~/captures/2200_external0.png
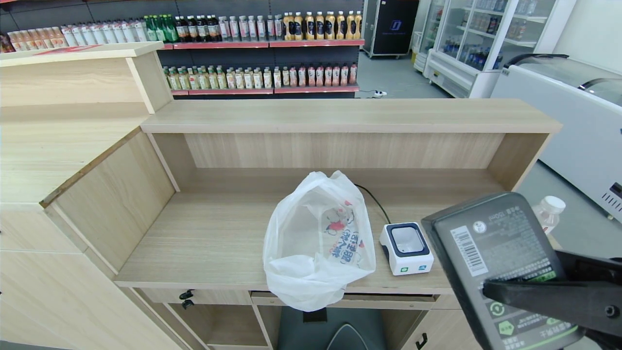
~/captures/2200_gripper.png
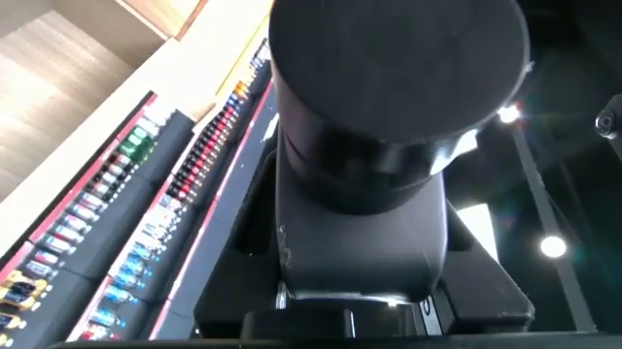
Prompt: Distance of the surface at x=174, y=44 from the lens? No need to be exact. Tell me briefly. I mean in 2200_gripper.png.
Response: Around 31 inches.

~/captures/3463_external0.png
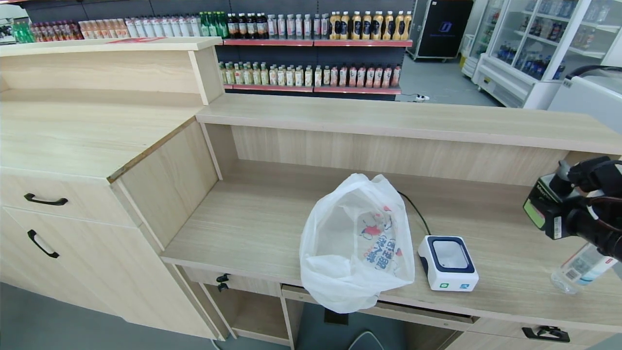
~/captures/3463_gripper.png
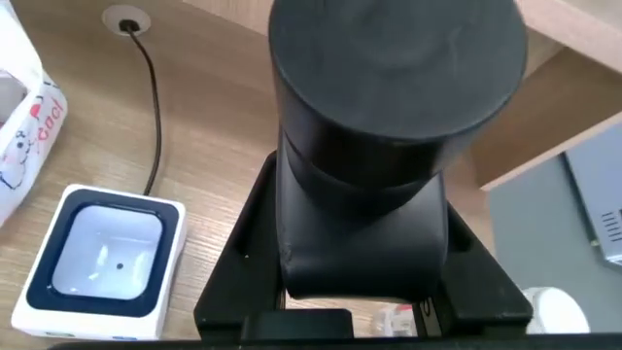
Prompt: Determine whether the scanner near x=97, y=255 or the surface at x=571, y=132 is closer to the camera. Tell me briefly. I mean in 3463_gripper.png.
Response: Going with the scanner near x=97, y=255.

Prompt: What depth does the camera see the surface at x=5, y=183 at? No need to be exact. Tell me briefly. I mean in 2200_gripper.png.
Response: About 22 inches from the camera.

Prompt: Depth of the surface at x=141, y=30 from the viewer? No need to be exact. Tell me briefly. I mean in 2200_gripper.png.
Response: That's 30 inches.

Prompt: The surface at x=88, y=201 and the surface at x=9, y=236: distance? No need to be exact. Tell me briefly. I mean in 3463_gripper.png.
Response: I'd say 4 inches.

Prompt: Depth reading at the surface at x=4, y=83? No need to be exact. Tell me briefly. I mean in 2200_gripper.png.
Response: About 24 inches.

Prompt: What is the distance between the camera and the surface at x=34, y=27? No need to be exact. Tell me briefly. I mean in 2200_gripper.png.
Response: The surface at x=34, y=27 sits about 27 inches away.

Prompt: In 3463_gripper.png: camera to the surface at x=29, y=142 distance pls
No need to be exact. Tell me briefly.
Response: 10 inches.

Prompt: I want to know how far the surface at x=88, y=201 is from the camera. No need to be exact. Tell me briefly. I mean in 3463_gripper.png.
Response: Around 10 inches.

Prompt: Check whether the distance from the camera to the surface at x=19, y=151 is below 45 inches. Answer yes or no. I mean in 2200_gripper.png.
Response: Yes.

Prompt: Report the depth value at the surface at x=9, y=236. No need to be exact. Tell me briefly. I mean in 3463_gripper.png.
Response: Close to 11 inches.

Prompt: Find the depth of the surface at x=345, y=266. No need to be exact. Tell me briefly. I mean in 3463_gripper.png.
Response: Roughly 3 inches.

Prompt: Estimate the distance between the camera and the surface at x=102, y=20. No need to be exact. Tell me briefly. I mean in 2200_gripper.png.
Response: Its depth is about 30 inches.

